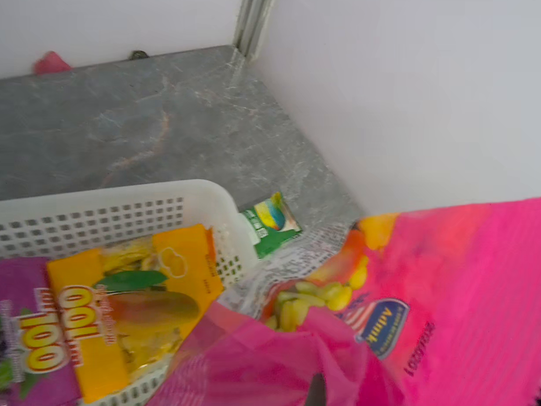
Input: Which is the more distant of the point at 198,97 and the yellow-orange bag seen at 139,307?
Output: the point at 198,97
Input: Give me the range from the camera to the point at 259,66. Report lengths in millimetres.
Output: 682 mm
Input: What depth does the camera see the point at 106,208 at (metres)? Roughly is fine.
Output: 0.34 m
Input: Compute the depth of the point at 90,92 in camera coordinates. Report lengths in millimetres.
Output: 503 mm
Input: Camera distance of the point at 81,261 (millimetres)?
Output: 330 mm
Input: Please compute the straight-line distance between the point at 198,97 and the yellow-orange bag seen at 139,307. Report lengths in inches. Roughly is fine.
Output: 15 in
